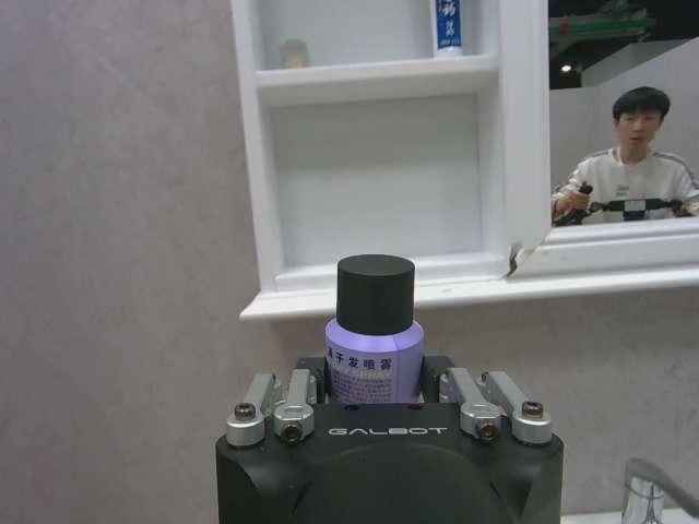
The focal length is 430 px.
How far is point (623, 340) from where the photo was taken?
590 millimetres

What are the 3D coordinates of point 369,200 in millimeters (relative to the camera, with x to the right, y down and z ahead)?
(23, -89, 563)

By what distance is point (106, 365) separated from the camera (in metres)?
0.583

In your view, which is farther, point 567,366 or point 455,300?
point 567,366

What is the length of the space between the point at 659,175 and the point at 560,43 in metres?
0.195

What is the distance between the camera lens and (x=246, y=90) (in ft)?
1.453

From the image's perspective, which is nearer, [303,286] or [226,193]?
[303,286]

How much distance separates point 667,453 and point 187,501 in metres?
0.699

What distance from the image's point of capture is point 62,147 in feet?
1.787

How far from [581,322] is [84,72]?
72.9 centimetres

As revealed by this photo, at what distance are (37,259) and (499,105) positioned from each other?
60.7 centimetres

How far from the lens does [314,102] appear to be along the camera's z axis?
51.5 centimetres

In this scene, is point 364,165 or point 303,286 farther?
point 364,165

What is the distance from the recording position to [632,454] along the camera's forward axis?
0.614 m

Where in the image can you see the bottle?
(374, 347)

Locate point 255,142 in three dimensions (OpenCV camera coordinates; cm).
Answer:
(-10.4, -13.3, 45.4)

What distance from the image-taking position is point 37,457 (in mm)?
598

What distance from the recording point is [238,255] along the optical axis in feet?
1.865
